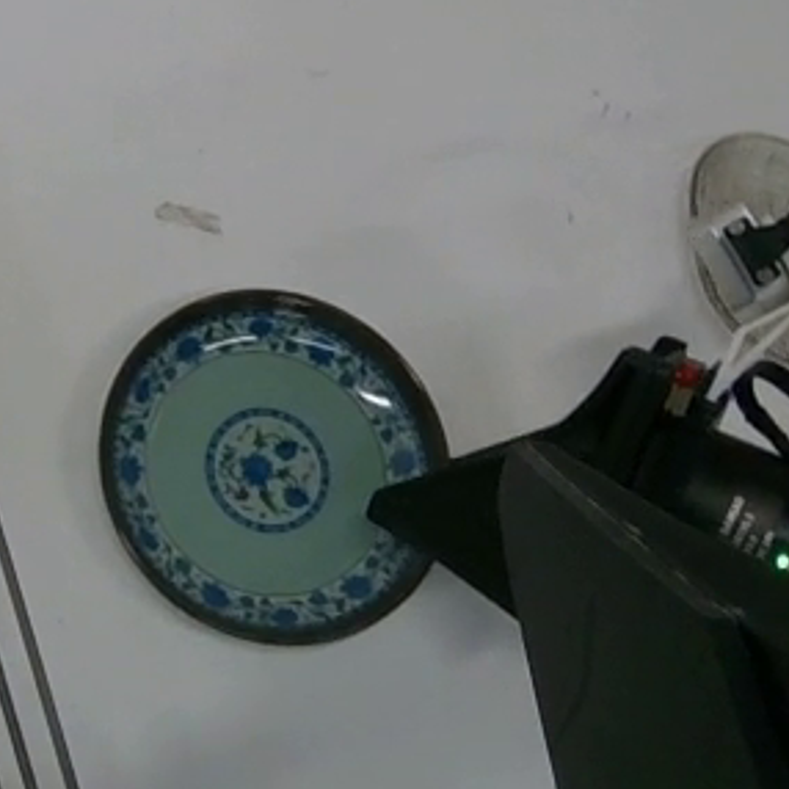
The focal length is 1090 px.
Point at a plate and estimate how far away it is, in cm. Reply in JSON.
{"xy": [260, 409], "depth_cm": 46.4}
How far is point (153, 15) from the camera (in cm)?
53.8
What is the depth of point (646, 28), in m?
0.64
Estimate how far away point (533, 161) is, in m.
0.57
